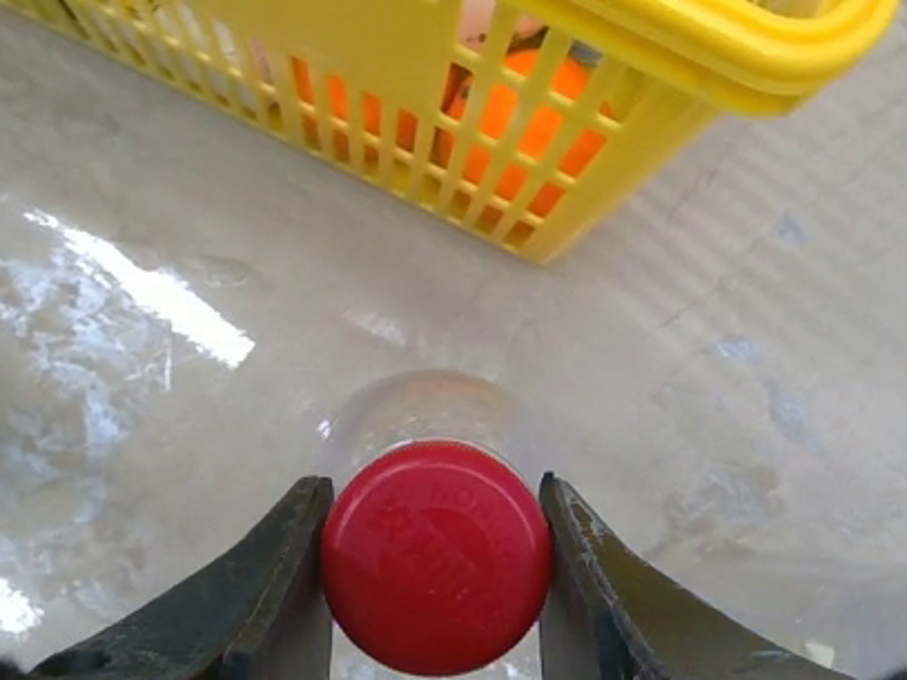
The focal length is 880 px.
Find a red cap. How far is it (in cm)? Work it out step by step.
Pixel: (435, 556)
Edge pixels: (436, 442), (436, 674)
Apparent span = 674 - 442 = 232 px
Physical span ≈ 3.1 cm
Distance = focal length * physical span / apparent span = 880 * 3.1 / 232 = 11.8 cm
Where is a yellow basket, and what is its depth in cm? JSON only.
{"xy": [290, 12], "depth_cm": 28.1}
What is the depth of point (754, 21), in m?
0.178
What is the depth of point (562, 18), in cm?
20.0
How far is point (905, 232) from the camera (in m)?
0.443
